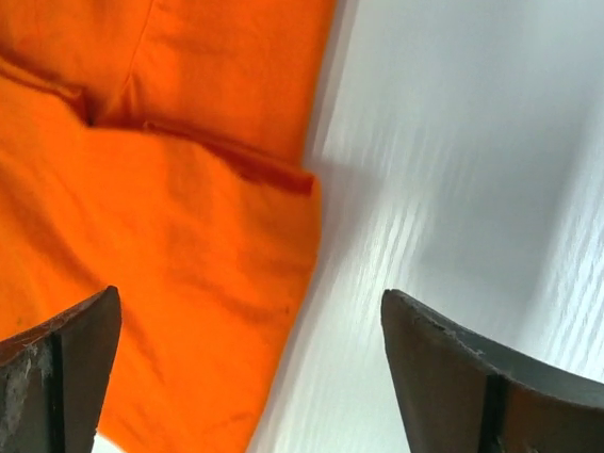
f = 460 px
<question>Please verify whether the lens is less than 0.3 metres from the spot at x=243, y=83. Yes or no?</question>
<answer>yes</answer>
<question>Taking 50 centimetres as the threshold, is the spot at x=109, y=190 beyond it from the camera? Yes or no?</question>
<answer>no</answer>
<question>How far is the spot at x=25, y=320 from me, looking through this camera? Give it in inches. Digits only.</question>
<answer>10.4</answer>
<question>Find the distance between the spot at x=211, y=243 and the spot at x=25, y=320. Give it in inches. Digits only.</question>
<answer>6.1</answer>
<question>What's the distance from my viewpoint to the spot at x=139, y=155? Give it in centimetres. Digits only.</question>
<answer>20.0</answer>
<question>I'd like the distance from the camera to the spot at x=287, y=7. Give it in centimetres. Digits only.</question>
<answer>16.5</answer>
